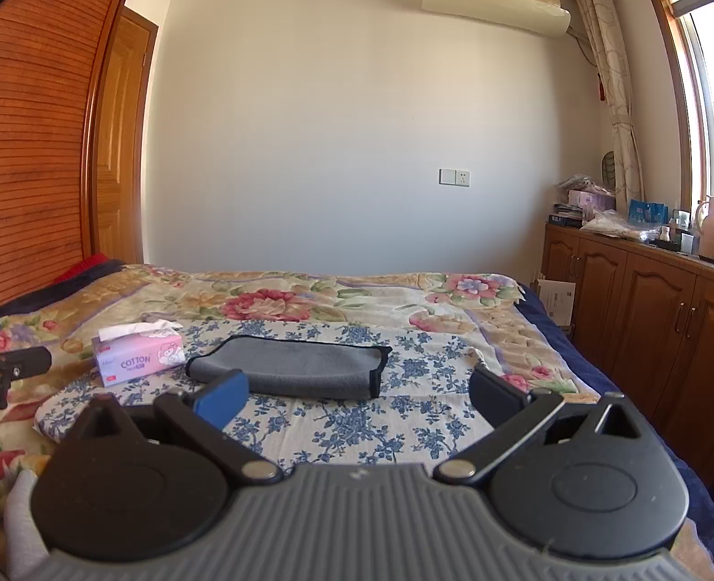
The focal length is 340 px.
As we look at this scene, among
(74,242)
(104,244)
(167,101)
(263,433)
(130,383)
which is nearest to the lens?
(263,433)

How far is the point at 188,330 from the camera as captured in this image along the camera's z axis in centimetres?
65.0

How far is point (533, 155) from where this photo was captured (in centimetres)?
160.1

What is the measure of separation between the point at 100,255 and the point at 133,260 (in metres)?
0.980

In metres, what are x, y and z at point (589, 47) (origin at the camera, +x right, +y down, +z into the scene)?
(1.466, -1.551, 1.308)

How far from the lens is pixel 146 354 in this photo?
44.2 cm

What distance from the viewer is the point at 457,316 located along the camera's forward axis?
0.830 m

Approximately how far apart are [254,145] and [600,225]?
1.807 meters

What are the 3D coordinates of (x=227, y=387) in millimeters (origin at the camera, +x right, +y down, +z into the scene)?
(-44, 33, 104)

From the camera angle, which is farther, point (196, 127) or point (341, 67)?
point (196, 127)

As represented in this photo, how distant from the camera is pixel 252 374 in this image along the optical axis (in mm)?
446

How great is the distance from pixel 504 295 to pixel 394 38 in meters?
1.524

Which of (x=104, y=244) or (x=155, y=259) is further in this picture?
(x=155, y=259)

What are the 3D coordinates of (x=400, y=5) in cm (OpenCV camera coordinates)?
(24.6, -164.4, 140.4)

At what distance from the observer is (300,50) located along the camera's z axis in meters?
1.527

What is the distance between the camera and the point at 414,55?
1.504 metres

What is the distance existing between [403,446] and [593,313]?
1313 mm

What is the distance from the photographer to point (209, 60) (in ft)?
5.089

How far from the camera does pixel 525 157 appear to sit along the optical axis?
1.610m

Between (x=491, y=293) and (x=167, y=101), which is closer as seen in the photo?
(x=491, y=293)

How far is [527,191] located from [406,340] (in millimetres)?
1477

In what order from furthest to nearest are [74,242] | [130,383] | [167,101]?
[167,101] > [74,242] > [130,383]

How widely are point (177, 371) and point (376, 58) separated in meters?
1.795
